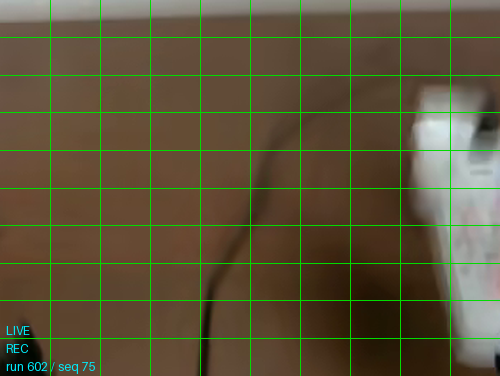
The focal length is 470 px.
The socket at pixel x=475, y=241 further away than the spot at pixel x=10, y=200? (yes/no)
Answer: No
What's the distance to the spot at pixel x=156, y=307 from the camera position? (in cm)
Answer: 34.8
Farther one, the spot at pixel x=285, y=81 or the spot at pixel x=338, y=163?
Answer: spot at pixel x=285, y=81
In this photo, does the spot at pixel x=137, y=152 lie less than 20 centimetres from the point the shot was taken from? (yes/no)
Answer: No
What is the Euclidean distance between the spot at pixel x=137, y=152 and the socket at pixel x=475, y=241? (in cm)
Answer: 29.6
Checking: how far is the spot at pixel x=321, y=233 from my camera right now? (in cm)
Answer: 37.2
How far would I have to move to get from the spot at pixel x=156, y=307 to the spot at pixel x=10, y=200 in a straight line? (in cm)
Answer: 17.8
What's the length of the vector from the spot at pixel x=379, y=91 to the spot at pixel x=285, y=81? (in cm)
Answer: 9.4
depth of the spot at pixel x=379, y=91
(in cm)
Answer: 45.7
